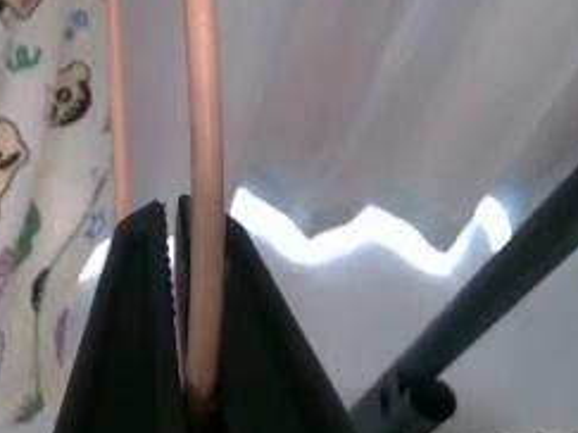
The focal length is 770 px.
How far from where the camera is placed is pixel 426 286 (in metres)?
1.32

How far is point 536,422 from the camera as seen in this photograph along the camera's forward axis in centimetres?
128.3

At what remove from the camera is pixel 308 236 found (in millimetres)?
1278

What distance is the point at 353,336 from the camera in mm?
1255

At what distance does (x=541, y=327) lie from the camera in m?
1.37

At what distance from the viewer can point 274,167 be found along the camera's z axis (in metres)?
1.08

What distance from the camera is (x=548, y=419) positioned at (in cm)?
128.9

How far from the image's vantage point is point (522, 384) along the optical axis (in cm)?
130.7

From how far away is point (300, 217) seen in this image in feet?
4.05
